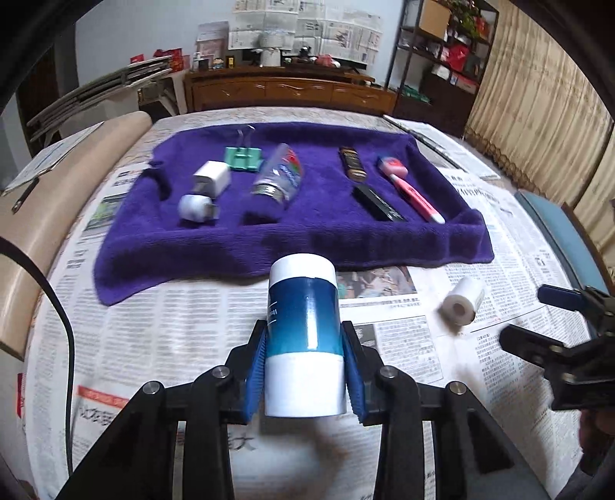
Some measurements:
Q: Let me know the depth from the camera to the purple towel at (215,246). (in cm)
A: Maybe 14.2 cm.
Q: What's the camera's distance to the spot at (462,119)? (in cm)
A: I'd say 182.7 cm.
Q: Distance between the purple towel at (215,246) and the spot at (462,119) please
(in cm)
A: Looks like 300.0 cm.
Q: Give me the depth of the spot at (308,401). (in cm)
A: Roughly 8.0 cm from the viewpoint.
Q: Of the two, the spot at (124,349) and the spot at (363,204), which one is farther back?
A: The spot at (363,204) is the farther one.
